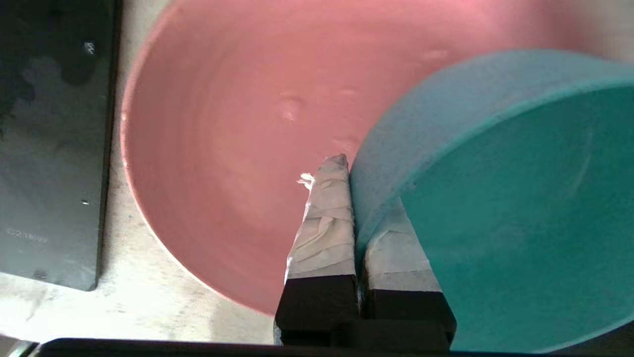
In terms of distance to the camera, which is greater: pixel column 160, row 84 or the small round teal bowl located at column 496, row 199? The small round teal bowl located at column 496, row 199.
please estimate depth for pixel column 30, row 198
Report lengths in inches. 6.7 in.
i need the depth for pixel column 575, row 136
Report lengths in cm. 13.3 cm.
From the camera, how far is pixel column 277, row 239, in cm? 18.5 cm.
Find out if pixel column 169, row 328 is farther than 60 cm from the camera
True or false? False.
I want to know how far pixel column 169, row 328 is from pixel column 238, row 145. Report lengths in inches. 7.4 in.
